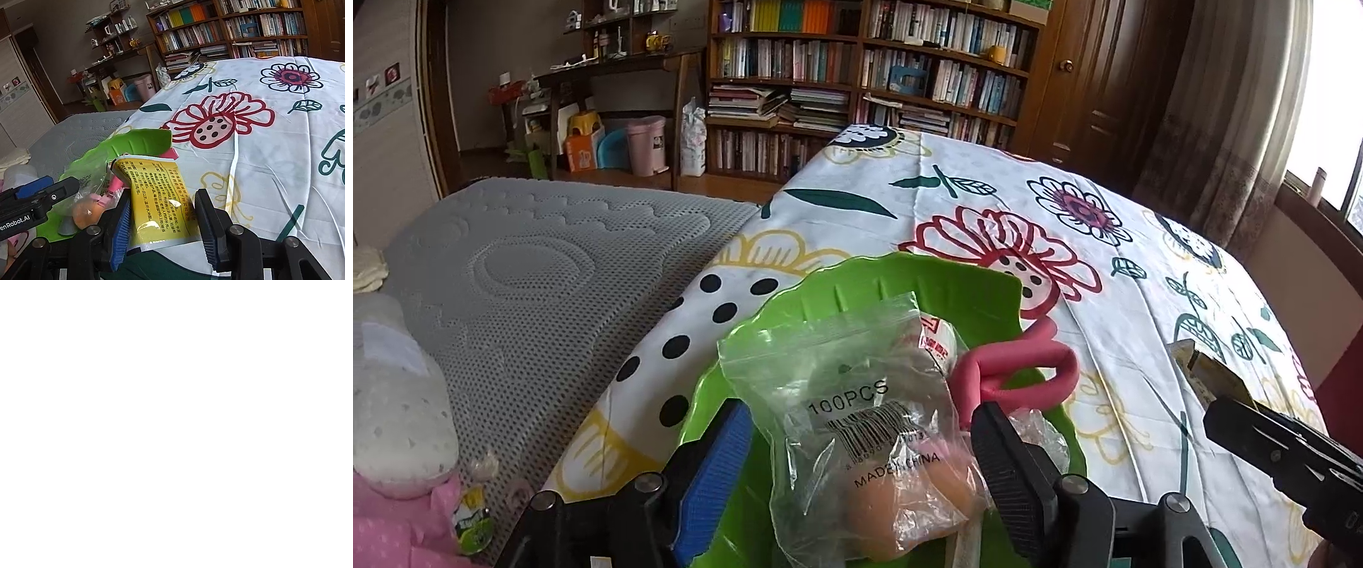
Question: what depth is point column 41, row 220 at
Report lengths in centimetres.
Answer: ~12.0 cm.

Question: Say whether point column 316, row 134 is located less than 40 cm from the camera that shot this. Return a boolean.
Answer: True

Question: Between the flat yellow printed sachet at column 162, row 199 and point column 41, row 220, how far is it in centimetres?
Answer: ~10.6 cm.

Question: From where this photo was taken, how far away is the flat yellow printed sachet at column 162, row 199 in centimetres?
Answer: ~11.1 cm.

